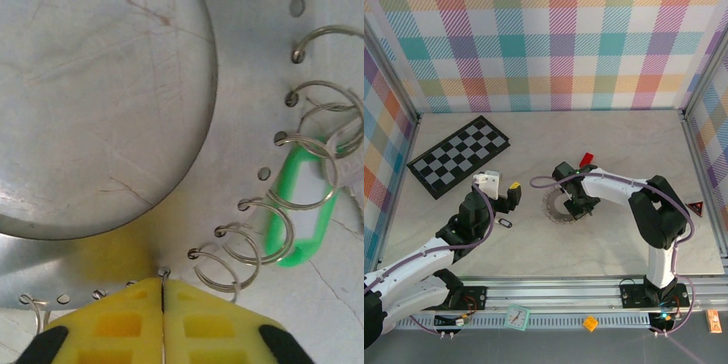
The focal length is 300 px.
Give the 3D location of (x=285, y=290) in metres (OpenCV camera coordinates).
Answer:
(0.041, 0.043, 0.122)

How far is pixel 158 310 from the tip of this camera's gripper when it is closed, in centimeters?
2.4

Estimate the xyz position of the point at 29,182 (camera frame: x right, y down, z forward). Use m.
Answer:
(-0.044, 0.000, 0.082)

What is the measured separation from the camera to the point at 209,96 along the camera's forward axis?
8.4 cm

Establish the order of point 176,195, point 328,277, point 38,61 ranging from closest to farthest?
1. point 38,61
2. point 176,195
3. point 328,277

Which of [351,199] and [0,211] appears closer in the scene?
[0,211]

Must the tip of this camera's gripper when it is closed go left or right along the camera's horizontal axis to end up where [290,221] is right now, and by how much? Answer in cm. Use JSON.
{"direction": "right", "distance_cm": 4.2}

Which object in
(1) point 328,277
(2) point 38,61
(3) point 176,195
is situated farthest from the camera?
(1) point 328,277

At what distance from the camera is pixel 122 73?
76mm

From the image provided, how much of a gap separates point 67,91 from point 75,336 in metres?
0.058

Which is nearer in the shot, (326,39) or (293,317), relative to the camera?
(326,39)

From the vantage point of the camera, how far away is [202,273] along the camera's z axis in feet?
0.355

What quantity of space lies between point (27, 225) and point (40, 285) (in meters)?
0.022

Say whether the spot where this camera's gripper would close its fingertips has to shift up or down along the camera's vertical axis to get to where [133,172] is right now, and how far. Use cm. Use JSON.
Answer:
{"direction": "up", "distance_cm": 3.8}

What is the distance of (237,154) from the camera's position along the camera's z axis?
0.303ft

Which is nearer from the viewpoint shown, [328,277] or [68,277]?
[68,277]

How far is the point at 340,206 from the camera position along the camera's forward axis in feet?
0.365

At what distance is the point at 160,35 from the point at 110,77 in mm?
16

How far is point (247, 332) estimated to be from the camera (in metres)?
0.062

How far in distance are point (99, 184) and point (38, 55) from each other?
37mm

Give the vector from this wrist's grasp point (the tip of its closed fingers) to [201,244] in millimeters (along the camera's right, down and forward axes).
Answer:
(12, -14, 9)

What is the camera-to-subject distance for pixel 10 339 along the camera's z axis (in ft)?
0.334

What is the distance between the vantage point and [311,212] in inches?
4.07

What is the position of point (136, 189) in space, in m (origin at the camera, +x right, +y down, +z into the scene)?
(-0.014, 0.002, 0.090)

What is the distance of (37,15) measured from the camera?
0.067m

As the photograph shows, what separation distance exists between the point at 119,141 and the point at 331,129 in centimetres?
6.7
